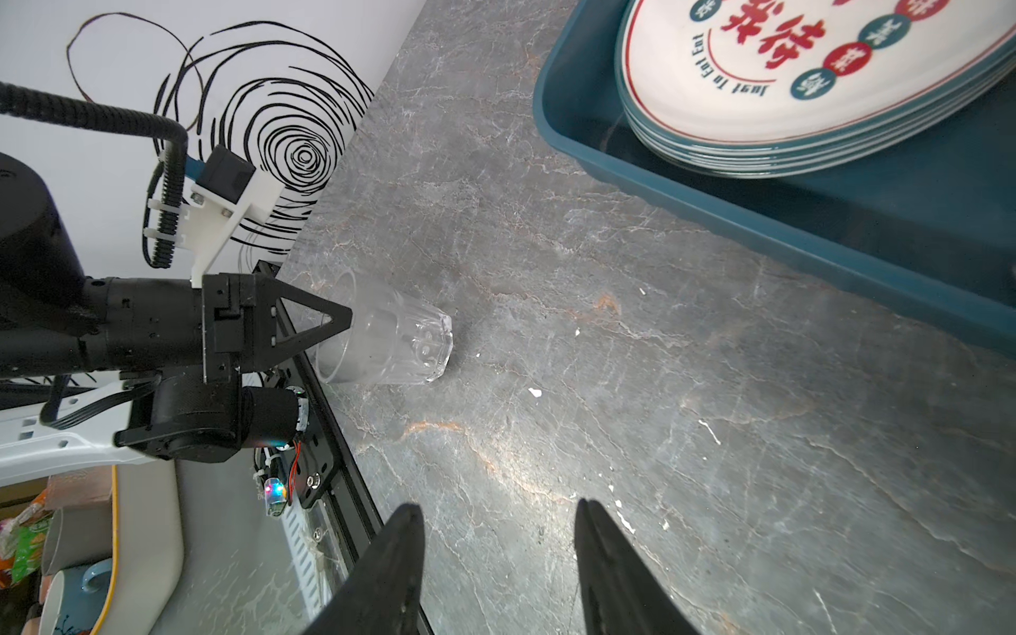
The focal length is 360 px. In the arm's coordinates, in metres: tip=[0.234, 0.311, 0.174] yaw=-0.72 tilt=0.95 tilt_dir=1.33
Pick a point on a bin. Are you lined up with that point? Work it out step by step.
Bin: pixel (715, 220)
Spot straight below the gripper: (632, 477)
Error right in the picture: about 0.069 m
Error up in the picture: about 0.111 m
Picture right, in the arm's axes = (cos(yaw), sin(yaw)) = (cos(-0.72), sin(-0.72)) = (0.752, -0.659)
Picture up, in the arm's axes = (-sin(yaw), cos(yaw)) = (0.659, 0.752)
Move = error right * picture right + error up * picture up = 0.069 * (0.752, -0.659) + 0.111 * (0.659, 0.752) = (0.125, 0.038) m
Target = tip + move = (0.234, 0.311) + (0.125, 0.038) = (0.359, 0.349) m
Length of the move = sqrt(0.125^2 + 0.038^2) = 0.131 m
Lined up (within 0.02 m)? 0.131 >= 0.02, so no
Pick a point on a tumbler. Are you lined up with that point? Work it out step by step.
Tumbler: pixel (396, 340)
Spot straight below the gripper: (632, 477)
Error right in the picture: about -0.162 m
Error up in the picture: about 0.095 m
Picture right, in the arm's axes = (cos(yaw), sin(yaw)) = (cos(-0.72), sin(-0.72)) = (0.752, -0.659)
Picture up, in the arm's axes = (-sin(yaw), cos(yaw)) = (0.659, 0.752)
Move = error right * picture right + error up * picture up = -0.162 * (0.752, -0.659) + 0.095 * (0.659, 0.752) = (-0.059, 0.178) m
Target = tip + move = (0.234, 0.311) + (-0.059, 0.178) = (0.175, 0.489) m
Length of the move = sqrt((-0.059)^2 + 0.178^2) = 0.188 m
Lined up (within 0.02 m)? 0.188 >= 0.02, so no
